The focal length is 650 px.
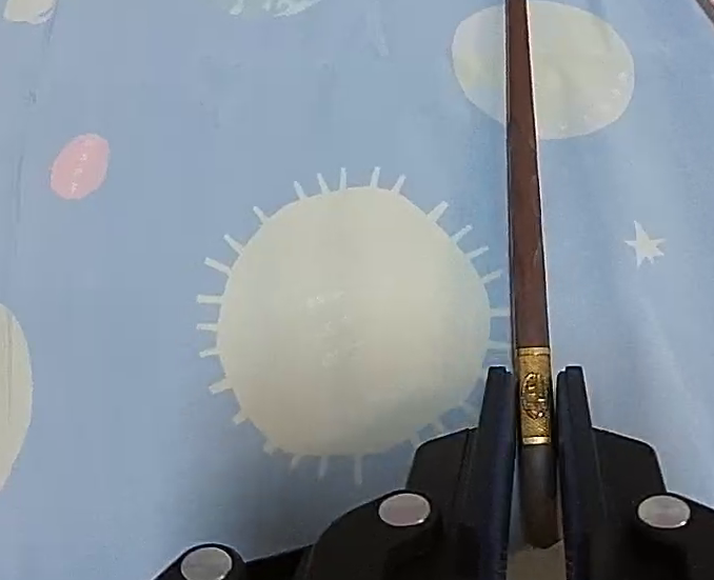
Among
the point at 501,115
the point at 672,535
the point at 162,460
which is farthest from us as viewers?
the point at 501,115

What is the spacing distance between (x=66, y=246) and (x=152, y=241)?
0.087 feet

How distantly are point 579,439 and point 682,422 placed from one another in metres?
0.043

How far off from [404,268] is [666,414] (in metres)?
0.065

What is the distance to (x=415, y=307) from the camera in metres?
0.141

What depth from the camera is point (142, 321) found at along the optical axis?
0.150 meters

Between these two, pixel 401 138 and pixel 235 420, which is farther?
pixel 401 138

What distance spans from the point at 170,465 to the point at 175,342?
0.028 meters

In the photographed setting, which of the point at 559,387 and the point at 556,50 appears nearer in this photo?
the point at 559,387

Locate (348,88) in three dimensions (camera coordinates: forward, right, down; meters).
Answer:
(0.166, -0.004, -0.052)

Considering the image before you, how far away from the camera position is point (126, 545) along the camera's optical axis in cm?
13.1

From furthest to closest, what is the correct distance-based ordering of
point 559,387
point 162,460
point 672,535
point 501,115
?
point 501,115, point 162,460, point 559,387, point 672,535

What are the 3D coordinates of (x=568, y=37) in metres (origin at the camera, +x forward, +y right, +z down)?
(0.164, 0.057, -0.071)

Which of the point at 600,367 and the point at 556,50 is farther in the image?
the point at 556,50

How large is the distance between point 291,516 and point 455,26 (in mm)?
133

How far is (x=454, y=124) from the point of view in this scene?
158 millimetres

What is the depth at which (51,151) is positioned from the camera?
17.4 cm

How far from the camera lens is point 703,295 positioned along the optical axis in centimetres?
13.2

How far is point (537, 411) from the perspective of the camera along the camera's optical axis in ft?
0.391

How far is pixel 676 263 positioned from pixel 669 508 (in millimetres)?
78

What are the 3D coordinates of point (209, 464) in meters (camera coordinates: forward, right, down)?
(0.135, -0.033, 0.037)

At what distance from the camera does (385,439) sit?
132mm

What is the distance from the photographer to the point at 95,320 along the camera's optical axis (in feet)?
0.498
